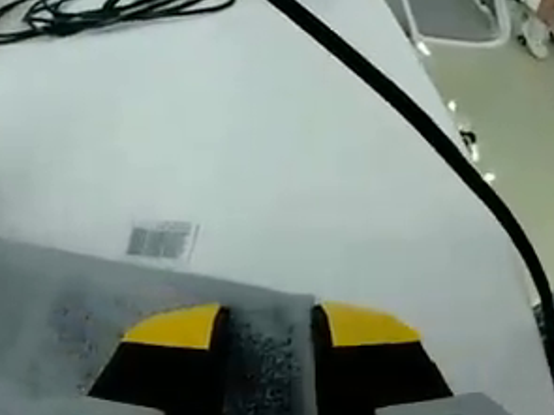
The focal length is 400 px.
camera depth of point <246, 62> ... 25 cm
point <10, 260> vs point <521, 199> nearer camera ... point <10, 260>
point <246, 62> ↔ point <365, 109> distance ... 9 cm
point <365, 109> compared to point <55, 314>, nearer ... point <55, 314>
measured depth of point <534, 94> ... 158 cm
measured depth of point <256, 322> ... 13 cm
